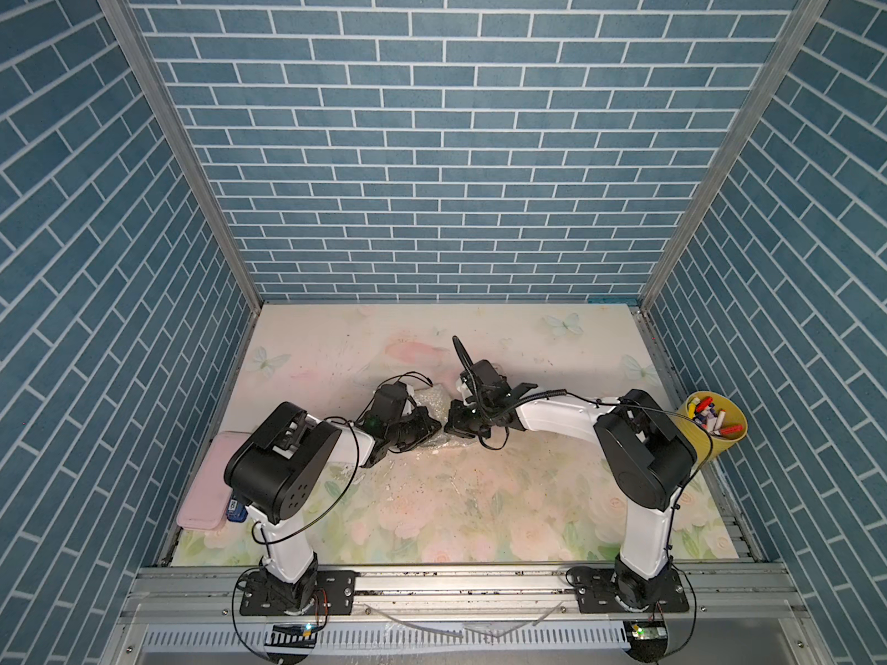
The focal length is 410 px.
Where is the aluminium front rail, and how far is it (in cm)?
(156, 592), 76.1 cm
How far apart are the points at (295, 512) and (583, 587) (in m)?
0.56
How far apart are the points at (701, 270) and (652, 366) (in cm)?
26.8
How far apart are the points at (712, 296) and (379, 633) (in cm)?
101.7
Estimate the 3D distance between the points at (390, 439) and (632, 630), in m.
0.57
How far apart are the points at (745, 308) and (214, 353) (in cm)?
125.2
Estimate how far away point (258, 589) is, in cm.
74.8
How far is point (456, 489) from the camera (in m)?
0.88
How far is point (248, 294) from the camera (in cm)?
121.3
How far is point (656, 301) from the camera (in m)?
1.24
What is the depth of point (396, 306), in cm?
125.4
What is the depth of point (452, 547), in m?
0.81
